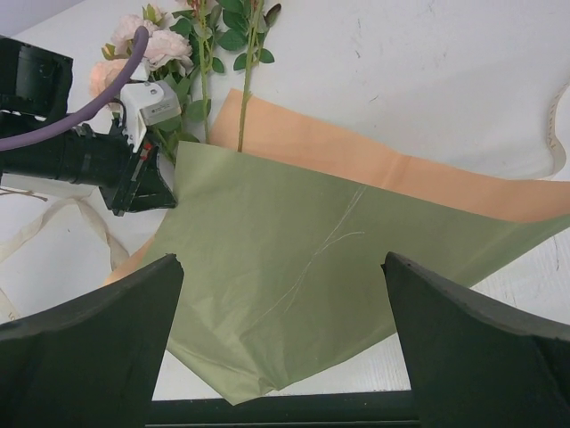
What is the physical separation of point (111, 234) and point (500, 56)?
58.1 cm

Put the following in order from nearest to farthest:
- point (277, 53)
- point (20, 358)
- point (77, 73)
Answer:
point (20, 358)
point (277, 53)
point (77, 73)

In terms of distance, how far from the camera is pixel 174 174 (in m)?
0.48

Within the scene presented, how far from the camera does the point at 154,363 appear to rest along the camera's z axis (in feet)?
0.39

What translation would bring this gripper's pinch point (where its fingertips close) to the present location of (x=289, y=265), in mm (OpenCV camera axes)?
(6, 38, 266)

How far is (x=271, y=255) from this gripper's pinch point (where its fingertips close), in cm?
27.6

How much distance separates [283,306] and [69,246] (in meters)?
0.40

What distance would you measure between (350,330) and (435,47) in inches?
13.78

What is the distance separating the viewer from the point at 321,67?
1.530 ft

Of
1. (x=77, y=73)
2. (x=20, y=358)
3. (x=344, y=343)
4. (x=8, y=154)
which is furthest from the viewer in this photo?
(x=77, y=73)

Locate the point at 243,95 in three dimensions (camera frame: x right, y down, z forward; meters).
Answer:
(-0.061, -0.175, 0.495)

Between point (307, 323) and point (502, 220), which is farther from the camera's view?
point (307, 323)

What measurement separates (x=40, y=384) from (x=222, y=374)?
0.39 metres

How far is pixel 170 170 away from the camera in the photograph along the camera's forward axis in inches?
20.38

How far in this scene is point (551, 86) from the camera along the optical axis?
37.3 cm

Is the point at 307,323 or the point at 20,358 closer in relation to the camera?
the point at 20,358

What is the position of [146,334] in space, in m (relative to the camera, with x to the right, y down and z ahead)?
(-0.045, 0.037, 0.111)

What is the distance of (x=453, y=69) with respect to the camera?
40.9 centimetres

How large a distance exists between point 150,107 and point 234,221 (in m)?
0.17

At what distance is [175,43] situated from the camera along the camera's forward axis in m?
0.49

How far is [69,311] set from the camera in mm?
85

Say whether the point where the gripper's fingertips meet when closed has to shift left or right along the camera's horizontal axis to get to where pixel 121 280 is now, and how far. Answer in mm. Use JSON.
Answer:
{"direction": "left", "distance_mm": 50}

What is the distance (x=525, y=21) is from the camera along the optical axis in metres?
0.39

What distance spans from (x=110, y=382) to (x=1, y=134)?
306 millimetres

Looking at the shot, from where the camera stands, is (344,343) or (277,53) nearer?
(344,343)

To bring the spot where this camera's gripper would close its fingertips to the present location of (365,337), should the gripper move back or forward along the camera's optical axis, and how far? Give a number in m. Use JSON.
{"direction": "forward", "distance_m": 0.215}

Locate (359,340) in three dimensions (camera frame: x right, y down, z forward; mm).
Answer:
(78, 129, 368)
